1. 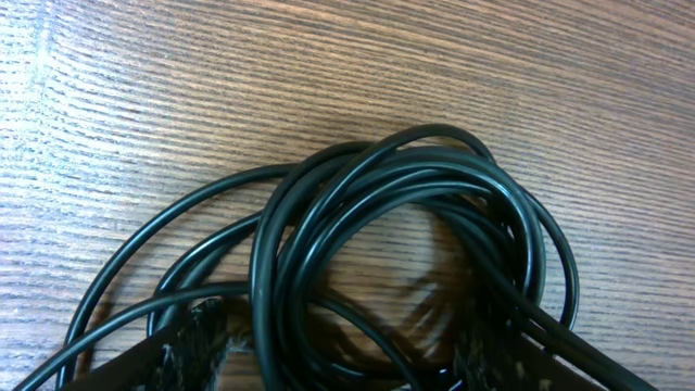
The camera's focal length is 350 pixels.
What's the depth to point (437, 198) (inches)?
3.9 in

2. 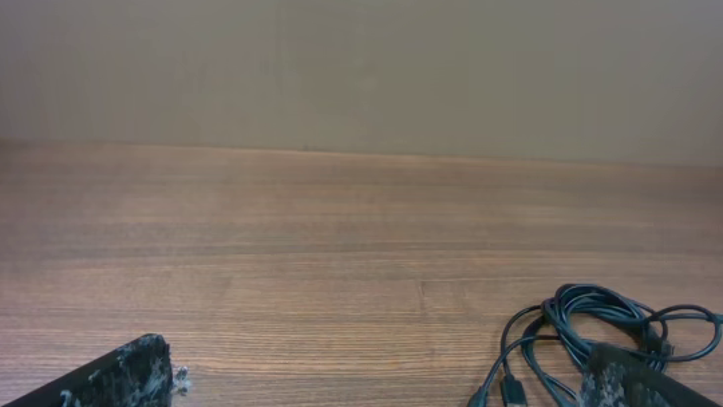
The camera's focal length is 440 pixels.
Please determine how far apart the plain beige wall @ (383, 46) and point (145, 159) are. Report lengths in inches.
13.3 in

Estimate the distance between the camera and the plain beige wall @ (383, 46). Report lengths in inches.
21.8 in

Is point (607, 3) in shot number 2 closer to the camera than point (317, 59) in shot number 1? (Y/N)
N

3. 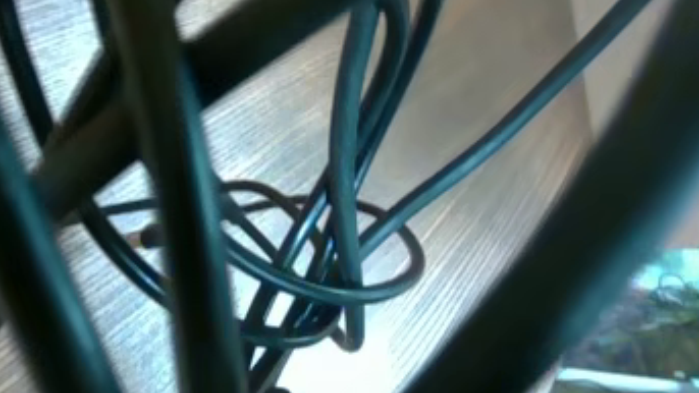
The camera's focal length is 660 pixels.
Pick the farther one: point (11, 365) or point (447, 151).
point (447, 151)

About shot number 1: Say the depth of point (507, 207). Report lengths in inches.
3.7 in

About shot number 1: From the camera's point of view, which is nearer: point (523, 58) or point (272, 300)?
point (272, 300)

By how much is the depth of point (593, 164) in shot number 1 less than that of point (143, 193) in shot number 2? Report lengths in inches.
14.5 in

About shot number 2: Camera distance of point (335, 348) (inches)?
12.3 in

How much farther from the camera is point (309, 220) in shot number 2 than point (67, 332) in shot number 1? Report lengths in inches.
14.7 in

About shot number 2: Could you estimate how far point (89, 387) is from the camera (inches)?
2.8 in

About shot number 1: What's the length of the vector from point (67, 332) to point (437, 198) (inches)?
4.0 in

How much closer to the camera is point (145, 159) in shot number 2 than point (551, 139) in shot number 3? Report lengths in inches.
6.7 in

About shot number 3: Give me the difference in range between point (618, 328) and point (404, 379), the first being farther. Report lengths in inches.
85.0 in

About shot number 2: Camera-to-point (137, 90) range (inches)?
22.9 in

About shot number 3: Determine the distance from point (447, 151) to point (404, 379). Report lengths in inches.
6.9 in

